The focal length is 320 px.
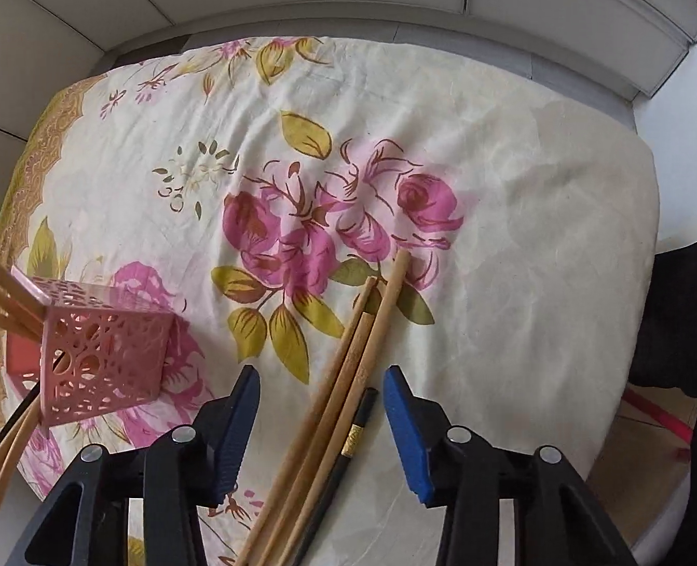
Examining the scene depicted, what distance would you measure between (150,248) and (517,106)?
27.2cm

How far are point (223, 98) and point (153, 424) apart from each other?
25.6cm

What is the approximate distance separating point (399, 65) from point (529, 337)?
0.616 ft

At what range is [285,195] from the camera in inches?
7.33

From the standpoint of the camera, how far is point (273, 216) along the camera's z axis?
0.19 metres

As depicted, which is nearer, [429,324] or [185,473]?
[185,473]

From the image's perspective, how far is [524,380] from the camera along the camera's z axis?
0.15m

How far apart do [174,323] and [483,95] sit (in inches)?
10.00

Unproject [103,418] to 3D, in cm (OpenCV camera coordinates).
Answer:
(-21.3, 11.8, 20.0)

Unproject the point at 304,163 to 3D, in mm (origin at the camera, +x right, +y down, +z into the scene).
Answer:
(-26, -73, 183)

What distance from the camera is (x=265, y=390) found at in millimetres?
175

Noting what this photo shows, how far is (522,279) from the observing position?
0.506 ft

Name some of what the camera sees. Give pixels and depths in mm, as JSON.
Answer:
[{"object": "pink perforated holder", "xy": [102, 356], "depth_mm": 134}, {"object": "flowered cloth", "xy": [504, 279], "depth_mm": 156}]

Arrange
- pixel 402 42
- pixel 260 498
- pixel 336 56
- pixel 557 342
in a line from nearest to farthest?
pixel 557 342, pixel 260 498, pixel 336 56, pixel 402 42

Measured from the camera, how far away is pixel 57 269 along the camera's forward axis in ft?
0.75

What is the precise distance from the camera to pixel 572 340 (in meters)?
0.14

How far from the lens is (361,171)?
0.575 ft

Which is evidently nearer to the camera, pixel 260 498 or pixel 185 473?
pixel 185 473
